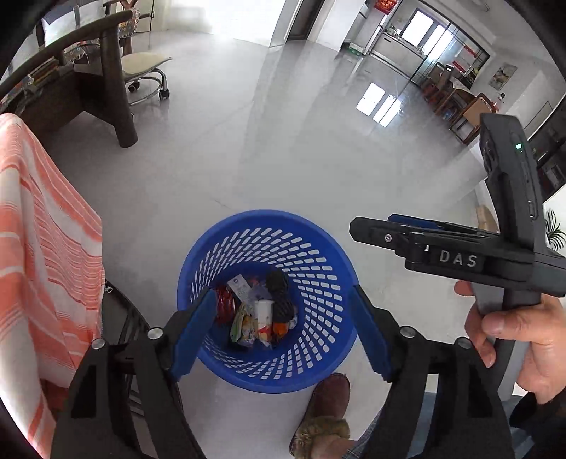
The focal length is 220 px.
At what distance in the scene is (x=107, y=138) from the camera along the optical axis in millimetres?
553

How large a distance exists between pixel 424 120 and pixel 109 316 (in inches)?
113.21

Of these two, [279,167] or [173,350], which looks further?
[279,167]

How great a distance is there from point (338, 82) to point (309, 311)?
172.9cm

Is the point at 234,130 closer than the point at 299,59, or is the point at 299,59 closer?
the point at 234,130

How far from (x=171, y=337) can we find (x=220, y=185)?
593mm

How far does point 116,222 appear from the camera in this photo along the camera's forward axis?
1.521ft

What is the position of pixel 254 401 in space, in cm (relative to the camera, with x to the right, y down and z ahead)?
(-6.5, 38.3, 39.2)

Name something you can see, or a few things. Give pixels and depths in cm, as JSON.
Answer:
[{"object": "pale tiled floor", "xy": [283, 141], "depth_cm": 79.0}, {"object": "blue basket", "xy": [320, 247], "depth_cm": 34.5}]

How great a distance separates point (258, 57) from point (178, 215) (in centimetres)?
145.7

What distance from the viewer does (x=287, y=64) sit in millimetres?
1272

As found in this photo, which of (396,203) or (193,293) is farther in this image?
(396,203)

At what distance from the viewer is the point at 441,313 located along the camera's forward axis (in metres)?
0.659

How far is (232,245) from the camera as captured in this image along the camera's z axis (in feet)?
1.164

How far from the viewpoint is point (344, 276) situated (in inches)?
12.85

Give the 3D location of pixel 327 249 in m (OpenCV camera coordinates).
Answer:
(0.070, 0.020, 0.337)

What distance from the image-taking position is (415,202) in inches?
35.64

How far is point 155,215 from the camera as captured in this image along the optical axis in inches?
20.15
